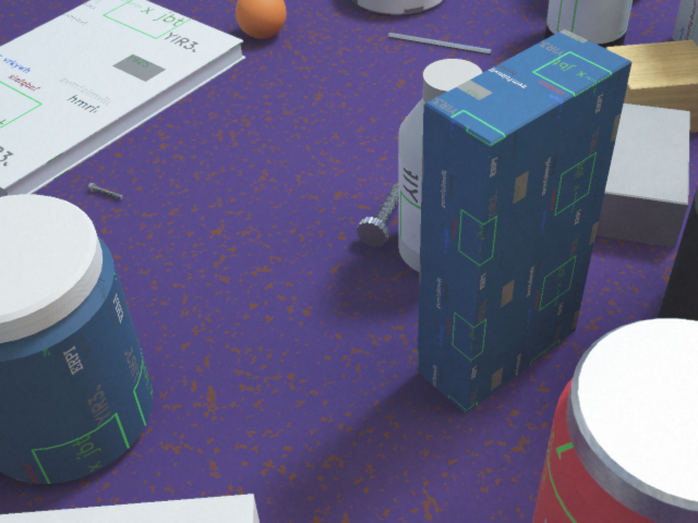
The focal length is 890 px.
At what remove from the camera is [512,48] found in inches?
27.01

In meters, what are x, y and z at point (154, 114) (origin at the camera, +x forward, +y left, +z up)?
(0.638, 0.140, 0.105)

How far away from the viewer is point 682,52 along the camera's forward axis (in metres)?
0.598

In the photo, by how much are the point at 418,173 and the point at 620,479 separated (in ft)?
0.794

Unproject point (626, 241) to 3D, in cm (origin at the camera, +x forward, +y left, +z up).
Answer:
(52.7, -16.5, 1.2)

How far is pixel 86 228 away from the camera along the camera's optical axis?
379 millimetres

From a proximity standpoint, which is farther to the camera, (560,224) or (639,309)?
(639,309)

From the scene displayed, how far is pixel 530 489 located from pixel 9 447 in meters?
0.237

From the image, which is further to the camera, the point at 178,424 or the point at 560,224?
the point at 178,424

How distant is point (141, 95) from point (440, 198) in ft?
1.096

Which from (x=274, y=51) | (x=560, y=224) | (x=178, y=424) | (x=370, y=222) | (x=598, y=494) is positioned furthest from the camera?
(x=274, y=51)

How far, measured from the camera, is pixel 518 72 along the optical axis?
359 mm

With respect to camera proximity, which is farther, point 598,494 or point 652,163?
point 652,163

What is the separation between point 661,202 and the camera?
501 millimetres

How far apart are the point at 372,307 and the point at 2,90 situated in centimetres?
33.6

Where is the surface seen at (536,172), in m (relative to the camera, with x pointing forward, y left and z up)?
(0.359, -0.076, 0.036)

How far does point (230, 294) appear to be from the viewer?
1.667 feet

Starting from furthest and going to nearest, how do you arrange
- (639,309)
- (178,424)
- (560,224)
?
(639,309) → (178,424) → (560,224)

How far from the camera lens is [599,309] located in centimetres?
48.9

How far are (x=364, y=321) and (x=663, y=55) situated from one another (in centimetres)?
28.7

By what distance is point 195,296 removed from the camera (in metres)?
0.508

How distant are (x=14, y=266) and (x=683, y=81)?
428 millimetres

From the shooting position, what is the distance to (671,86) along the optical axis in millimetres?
572
